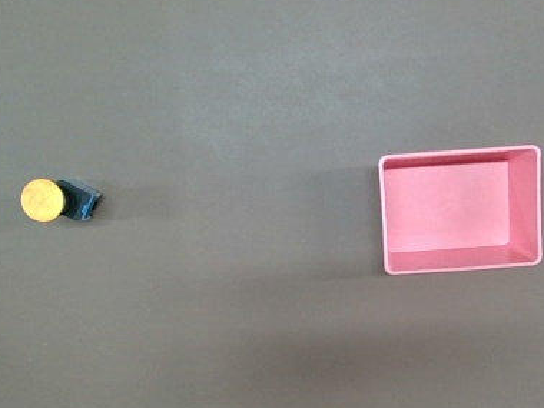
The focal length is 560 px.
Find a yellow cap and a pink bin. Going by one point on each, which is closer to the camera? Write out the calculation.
Yellow cap: at (43, 199), depth ≈ 49.5 cm
Pink bin: at (460, 209), depth ≈ 56.7 cm
Compare the depths: 49.5 < 56.7
Closer: yellow cap
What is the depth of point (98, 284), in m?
0.587
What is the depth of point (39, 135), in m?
0.564
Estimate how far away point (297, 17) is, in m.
0.541
